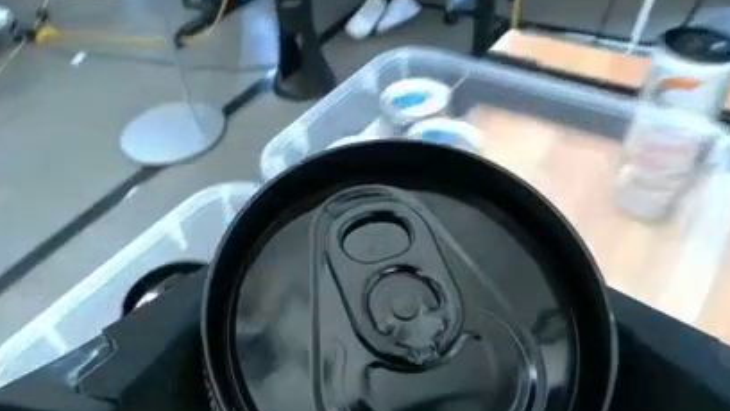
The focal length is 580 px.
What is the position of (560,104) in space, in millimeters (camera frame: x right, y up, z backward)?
(147, 77, -453)

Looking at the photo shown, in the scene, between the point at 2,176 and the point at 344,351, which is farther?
the point at 2,176

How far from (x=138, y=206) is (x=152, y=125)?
0.51m

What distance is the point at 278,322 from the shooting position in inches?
3.18

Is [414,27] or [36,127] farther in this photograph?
[414,27]

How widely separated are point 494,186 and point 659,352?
31mm

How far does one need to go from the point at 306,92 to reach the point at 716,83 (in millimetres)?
2215

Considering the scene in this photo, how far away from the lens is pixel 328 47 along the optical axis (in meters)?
2.77

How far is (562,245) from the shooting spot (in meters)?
0.09

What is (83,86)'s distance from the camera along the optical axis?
8.811ft

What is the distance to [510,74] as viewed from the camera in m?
0.44

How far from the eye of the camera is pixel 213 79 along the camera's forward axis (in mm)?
2665

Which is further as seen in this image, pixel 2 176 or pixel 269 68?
pixel 269 68

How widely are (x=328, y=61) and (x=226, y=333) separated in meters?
2.70

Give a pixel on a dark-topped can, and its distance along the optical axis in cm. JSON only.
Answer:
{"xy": [407, 317], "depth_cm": 8.1}

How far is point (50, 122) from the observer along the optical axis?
2469 millimetres

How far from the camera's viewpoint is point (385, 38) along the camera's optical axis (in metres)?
2.81

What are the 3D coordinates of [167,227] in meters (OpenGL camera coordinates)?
(-0.115, -0.013, -0.327)
